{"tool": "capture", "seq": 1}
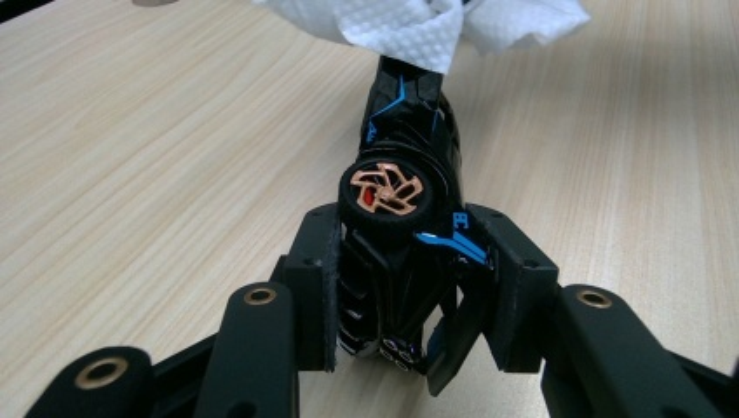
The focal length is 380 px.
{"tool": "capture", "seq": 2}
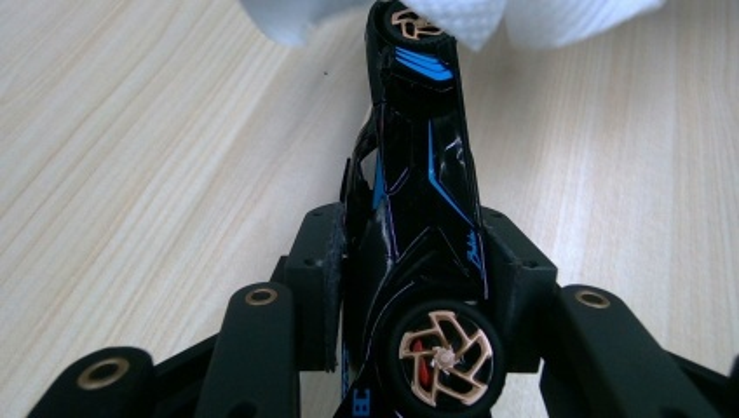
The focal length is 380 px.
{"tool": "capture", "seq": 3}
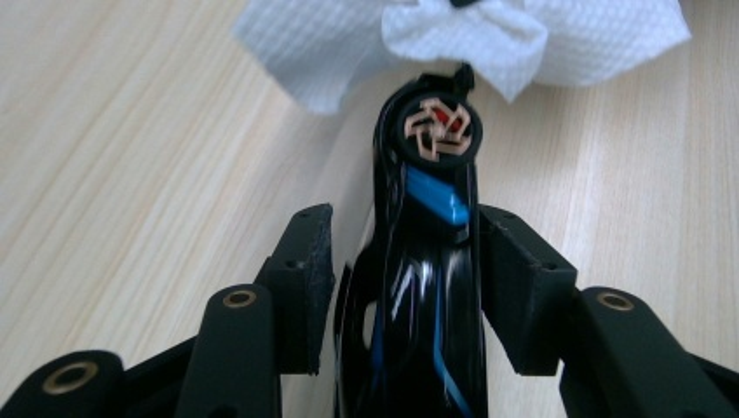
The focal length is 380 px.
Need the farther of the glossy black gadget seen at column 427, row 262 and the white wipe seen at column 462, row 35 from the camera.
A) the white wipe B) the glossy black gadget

A) the white wipe

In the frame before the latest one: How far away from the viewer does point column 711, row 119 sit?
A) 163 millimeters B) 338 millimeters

A) 163 millimeters

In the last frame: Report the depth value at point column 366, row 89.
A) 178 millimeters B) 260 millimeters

A) 178 millimeters

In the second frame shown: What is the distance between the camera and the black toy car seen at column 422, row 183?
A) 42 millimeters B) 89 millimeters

B) 89 millimeters

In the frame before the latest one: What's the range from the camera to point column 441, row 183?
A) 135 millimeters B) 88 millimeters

B) 88 millimeters

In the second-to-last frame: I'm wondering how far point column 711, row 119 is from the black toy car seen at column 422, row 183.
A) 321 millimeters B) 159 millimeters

B) 159 millimeters

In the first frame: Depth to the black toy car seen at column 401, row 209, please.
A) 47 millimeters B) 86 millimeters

B) 86 millimeters

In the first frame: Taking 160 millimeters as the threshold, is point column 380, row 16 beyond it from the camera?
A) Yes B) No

B) No

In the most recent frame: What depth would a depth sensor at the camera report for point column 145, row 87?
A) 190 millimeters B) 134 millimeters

A) 190 millimeters

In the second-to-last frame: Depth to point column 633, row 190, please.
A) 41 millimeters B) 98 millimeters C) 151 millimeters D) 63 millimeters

C) 151 millimeters

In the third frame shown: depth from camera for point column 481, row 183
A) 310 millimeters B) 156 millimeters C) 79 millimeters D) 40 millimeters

B) 156 millimeters

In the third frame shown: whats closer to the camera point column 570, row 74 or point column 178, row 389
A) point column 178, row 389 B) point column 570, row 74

A) point column 178, row 389

